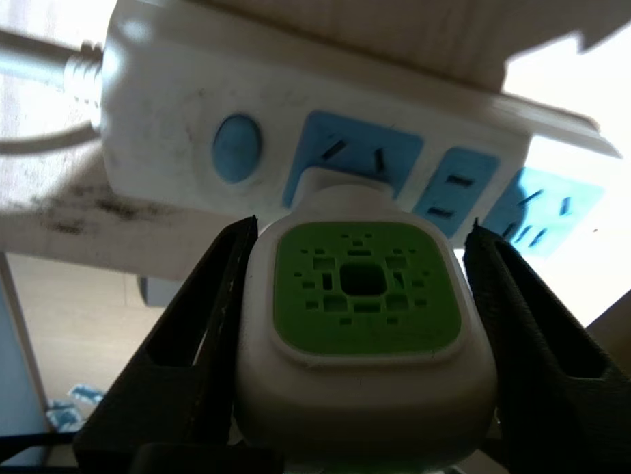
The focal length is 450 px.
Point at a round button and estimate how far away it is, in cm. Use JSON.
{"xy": [236, 148], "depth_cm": 12.9}
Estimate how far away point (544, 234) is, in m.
0.156
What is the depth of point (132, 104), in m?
0.120
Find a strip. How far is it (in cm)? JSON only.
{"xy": [176, 137], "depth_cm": 12.7}
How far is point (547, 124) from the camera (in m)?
0.143
